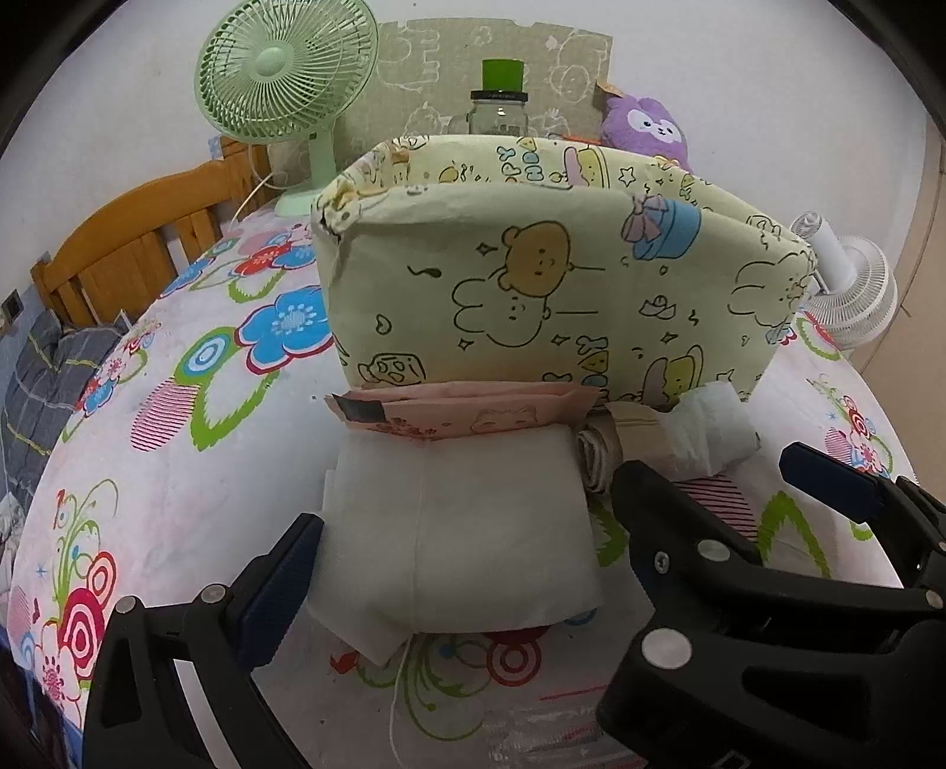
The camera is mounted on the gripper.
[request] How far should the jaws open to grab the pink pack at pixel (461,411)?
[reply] The pink pack at pixel (461,411) has a width of 1.9 centimetres.
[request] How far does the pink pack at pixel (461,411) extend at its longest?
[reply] End to end, the pink pack at pixel (461,411) spans about 9.3 centimetres.
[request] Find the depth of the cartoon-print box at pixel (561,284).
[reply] From where the picture was taken, the cartoon-print box at pixel (561,284) is about 9.9 centimetres away.
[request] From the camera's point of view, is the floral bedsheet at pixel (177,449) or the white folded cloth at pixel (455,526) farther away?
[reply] As for the white folded cloth at pixel (455,526) and the floral bedsheet at pixel (177,449), the farther away is the floral bedsheet.
